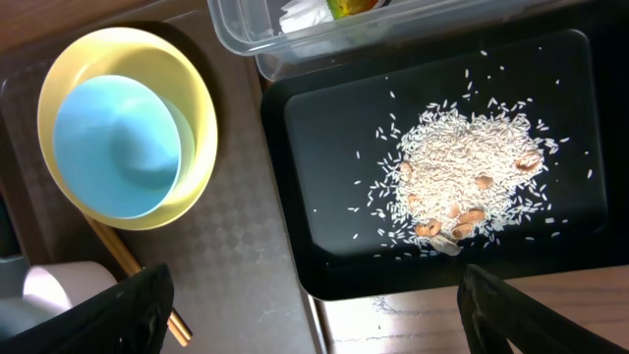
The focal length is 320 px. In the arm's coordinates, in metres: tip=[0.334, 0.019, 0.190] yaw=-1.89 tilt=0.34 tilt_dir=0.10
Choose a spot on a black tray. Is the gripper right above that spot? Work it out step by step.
Black tray: at (326, 107)
Going straight down, the gripper lands at: (344, 189)
Offset right in the image ≈ -0.017 m
Offset up in the image ≈ 0.072 m
Image right, in the arm's axes = (cos(yaw), sin(yaw)) = (cos(-1.89), sin(-1.89)) = (-0.314, -0.949)
Image up, in the arm's axes = (-sin(yaw), cos(yaw)) = (0.949, -0.314)
Move = offset right × image right + offset up × image up = -0.017 × (-0.314, -0.949) + 0.072 × (0.949, -0.314) = (0.074, -0.006) m
Goal = tip + move = (0.334, 0.019) + (0.074, -0.006) = (0.408, 0.013) m
Length of the move = √(0.074² + (-0.006)²) = 0.074 m
Lined up (within 0.02 m)? 0.074 ≥ 0.02, so no
